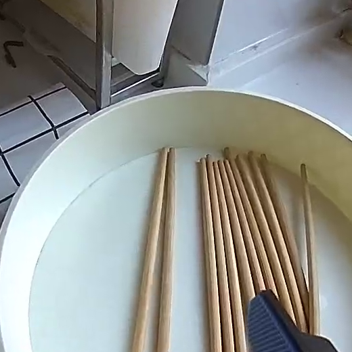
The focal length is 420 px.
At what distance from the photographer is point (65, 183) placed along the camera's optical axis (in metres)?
0.275

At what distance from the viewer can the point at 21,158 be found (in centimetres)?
32.5

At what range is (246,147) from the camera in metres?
0.345

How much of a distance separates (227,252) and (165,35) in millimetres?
164

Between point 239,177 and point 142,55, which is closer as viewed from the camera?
point 142,55

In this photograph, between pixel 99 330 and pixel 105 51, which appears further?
pixel 105 51

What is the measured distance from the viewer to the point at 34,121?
32.8cm

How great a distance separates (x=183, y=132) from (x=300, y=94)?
0.194 meters

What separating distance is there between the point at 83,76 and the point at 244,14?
16.4 cm

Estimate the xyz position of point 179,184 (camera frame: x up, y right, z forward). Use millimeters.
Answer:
(-7, 3, 319)

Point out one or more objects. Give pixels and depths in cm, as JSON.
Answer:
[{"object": "metal rack", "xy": [63, 2], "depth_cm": 33.9}]

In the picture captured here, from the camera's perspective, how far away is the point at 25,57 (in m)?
0.417

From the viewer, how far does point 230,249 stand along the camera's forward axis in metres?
0.291

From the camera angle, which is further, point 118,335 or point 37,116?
point 37,116

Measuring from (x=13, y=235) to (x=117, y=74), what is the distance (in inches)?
7.51

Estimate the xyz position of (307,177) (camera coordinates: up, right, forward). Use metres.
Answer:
(-0.001, 0.111, 0.340)

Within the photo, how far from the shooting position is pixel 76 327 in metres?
0.243

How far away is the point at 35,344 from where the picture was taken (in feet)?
0.758
